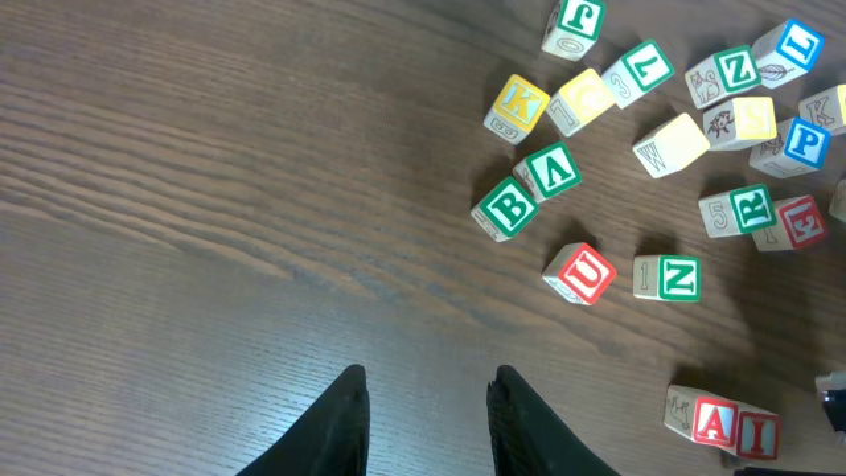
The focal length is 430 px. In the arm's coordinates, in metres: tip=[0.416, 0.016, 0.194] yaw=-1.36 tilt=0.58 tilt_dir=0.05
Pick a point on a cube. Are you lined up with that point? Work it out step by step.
Cube: pixel (788, 48)
Going straight down, the gripper lands at: (392, 320)
Error right in the image ≈ 0.275 m
Error up in the image ≈ 0.196 m
Image right, in the arm's axes = (cos(yaw), sin(yaw)) = (cos(-1.36), sin(-1.36)) = (0.209, -0.978)
Image up, in the arm's axes = (-sin(yaw), cos(yaw)) = (0.978, 0.209)
Move = error right × image right + error up × image up = 0.275 × (0.209, -0.978) + 0.196 × (0.978, 0.209) = (0.249, -0.228) m
New position = tip + move = (0.416, 0.016) + (0.249, -0.228) = (0.665, -0.212) m
Distance to move = √(0.249² + (-0.228)²) = 0.338 m
Lined up (within 0.02 m)? 0.338 ≥ 0.02, so no
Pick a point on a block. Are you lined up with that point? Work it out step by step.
Block: pixel (521, 103)
Going straight down, the gripper lands at: (392, 320)
Error right in the image ≈ 0.080 m
Error up in the image ≈ 0.143 m
Image right, in the arm's axes = (cos(yaw), sin(yaw)) = (cos(-1.36), sin(-1.36)) = (0.209, -0.978)
Image up, in the arm's axes = (-sin(yaw), cos(yaw)) = (0.978, 0.209)
Move = error right × image right + error up × image up = 0.080 × (0.209, -0.978) + 0.143 × (0.978, 0.209) = (0.157, -0.048) m
New position = tip + move = (0.416, 0.016) + (0.157, -0.048) = (0.573, -0.032) m
Distance to move = √(0.157² + (-0.048)²) = 0.164 m
Lined up (within 0.02 m)? 0.164 ≥ 0.02, so no
